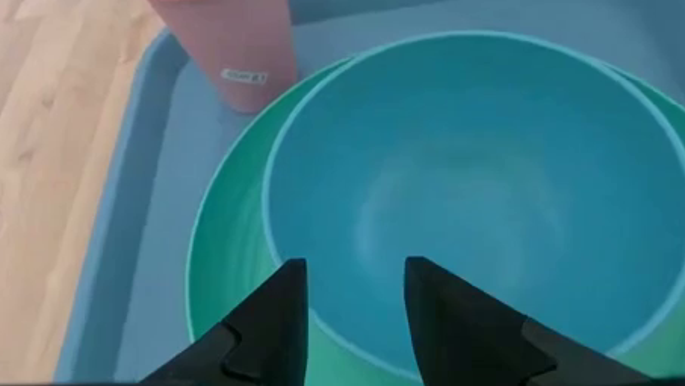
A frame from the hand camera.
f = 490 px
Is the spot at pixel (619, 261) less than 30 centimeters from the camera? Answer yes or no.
yes
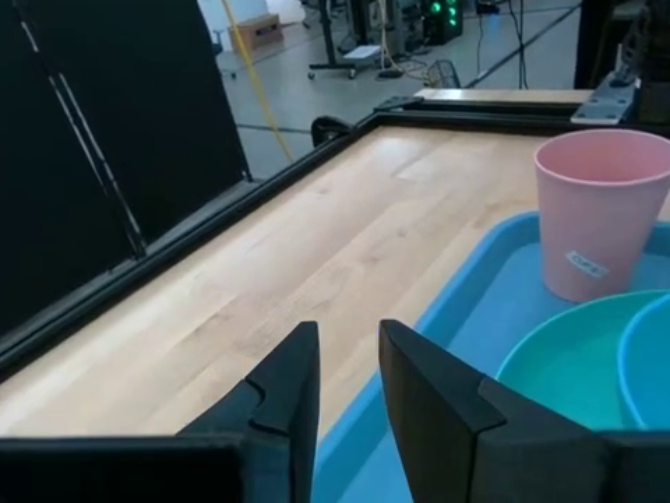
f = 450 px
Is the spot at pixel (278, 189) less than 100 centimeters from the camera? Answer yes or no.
yes
